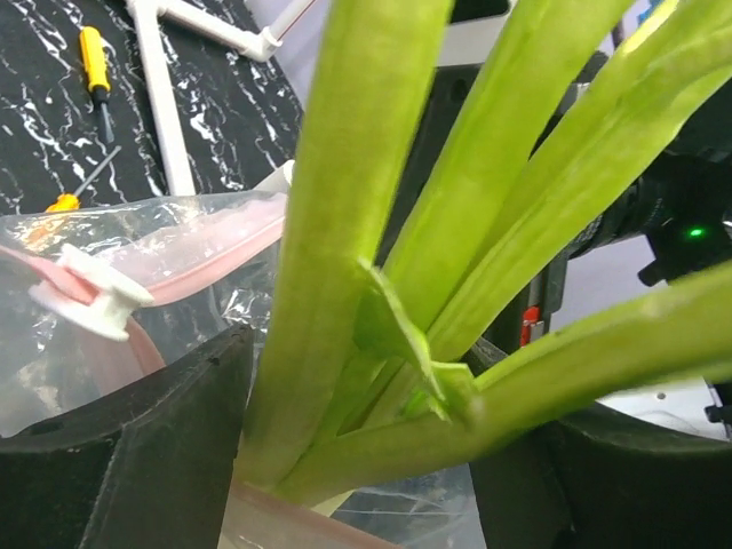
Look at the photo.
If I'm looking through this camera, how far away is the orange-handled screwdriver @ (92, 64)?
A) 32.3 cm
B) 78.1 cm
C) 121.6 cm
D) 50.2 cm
D
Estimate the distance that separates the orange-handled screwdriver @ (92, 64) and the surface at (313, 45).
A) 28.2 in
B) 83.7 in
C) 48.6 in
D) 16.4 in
D
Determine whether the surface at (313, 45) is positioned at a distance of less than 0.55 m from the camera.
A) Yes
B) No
B
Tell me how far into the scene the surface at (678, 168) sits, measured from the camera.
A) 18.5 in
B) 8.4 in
B
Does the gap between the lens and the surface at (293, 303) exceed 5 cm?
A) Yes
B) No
A
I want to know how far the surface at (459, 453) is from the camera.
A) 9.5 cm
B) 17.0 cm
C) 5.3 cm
A
